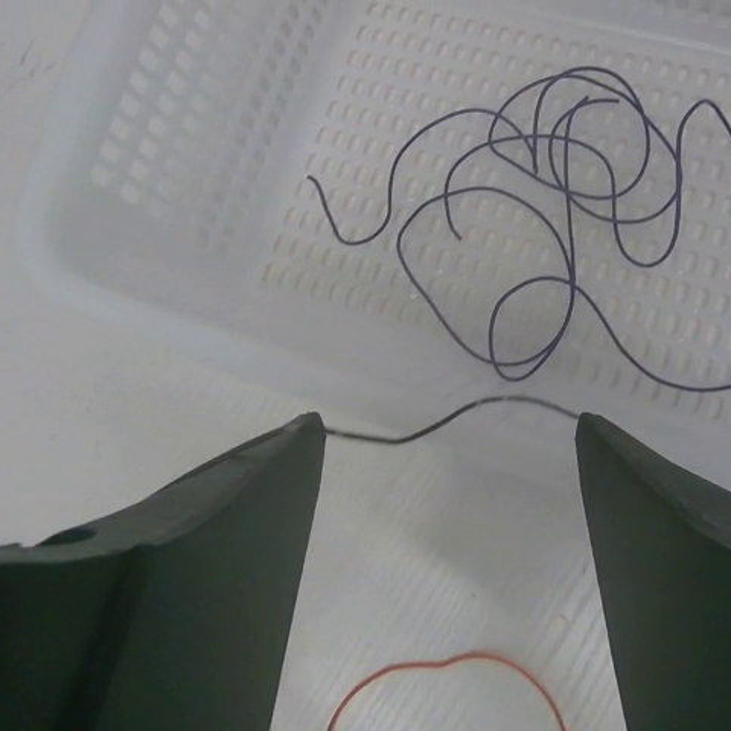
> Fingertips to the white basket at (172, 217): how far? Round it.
About 19 centimeters from the white basket at (172, 217).
